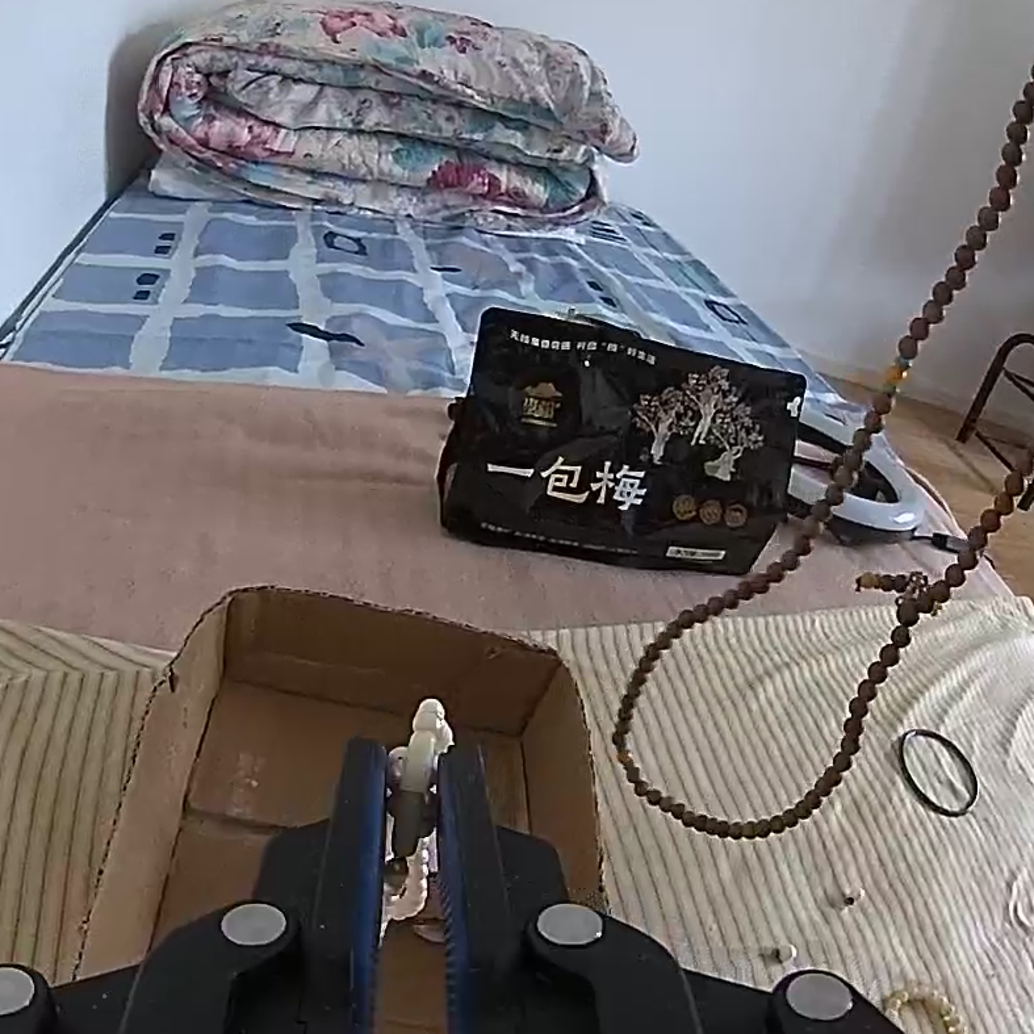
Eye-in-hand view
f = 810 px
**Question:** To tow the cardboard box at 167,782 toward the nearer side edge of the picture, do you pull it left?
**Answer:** yes

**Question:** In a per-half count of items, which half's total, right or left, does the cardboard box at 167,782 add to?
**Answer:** left

